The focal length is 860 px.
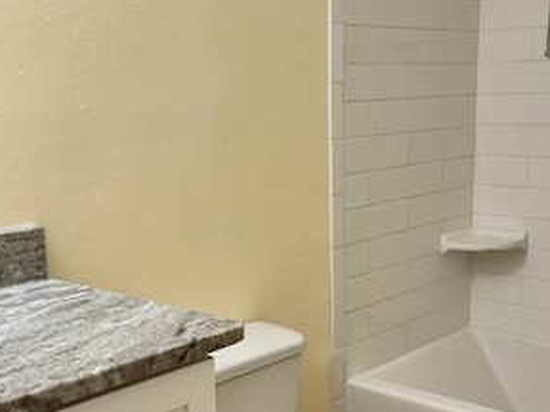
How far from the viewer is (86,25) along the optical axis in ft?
5.83

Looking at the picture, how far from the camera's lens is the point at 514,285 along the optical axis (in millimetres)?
2908

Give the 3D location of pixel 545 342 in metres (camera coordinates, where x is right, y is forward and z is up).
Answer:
(0.91, 2.85, -0.46)

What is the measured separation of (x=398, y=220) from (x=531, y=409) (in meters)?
0.83

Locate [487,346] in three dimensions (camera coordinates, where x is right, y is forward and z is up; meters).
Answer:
(0.75, 2.96, -0.49)

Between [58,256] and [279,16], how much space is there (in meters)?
0.86

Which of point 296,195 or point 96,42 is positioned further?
point 296,195

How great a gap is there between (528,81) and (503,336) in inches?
34.3

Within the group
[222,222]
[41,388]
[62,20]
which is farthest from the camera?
[222,222]

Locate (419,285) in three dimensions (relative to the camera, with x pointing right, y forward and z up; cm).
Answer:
(47, 275, -26)

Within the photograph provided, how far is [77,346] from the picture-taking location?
122cm

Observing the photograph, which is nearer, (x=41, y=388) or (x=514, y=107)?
(x=41, y=388)

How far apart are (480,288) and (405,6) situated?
1041mm

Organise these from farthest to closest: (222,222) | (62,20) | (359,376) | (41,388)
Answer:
(359,376), (222,222), (62,20), (41,388)

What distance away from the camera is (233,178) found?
6.98 feet

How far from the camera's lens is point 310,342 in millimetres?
2374

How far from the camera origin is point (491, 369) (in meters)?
2.93

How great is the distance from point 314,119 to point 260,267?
17.1 inches

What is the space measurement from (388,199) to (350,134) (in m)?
0.28

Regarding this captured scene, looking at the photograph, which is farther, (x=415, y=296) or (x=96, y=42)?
(x=415, y=296)

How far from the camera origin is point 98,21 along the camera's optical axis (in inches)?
70.7

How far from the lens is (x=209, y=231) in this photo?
2076 mm

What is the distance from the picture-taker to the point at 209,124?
2.05 metres
